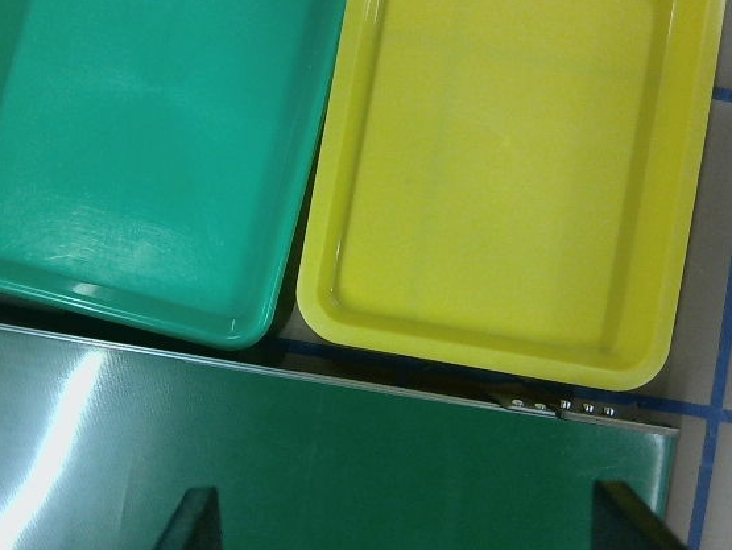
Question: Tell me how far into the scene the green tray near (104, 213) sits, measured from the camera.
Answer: The camera depth at the green tray near (104, 213) is 44.3 centimetres.

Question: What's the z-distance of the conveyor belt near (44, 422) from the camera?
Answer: The conveyor belt near (44, 422) has a depth from the camera of 37.4 centimetres.

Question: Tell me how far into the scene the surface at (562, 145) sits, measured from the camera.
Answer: The surface at (562, 145) has a depth from the camera of 45.8 centimetres.

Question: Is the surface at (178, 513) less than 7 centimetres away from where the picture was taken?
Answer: nope

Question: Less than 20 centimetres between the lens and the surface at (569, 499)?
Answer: nope

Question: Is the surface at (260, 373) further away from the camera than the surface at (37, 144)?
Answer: nope

